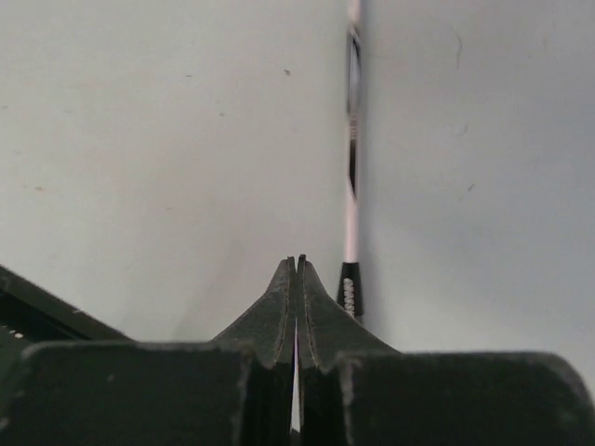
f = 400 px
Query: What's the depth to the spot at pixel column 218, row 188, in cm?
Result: Looks like 23.1 centimetres.
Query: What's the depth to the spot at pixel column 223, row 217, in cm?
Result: Looks like 23.3 centimetres.
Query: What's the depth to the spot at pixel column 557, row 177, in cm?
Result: Looks like 21.4 centimetres.
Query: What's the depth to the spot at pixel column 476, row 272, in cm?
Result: Looks like 22.3 centimetres.
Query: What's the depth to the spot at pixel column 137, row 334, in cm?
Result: Looks like 24.5 centimetres.
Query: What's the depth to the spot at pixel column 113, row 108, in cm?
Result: Looks like 23.2 centimetres.
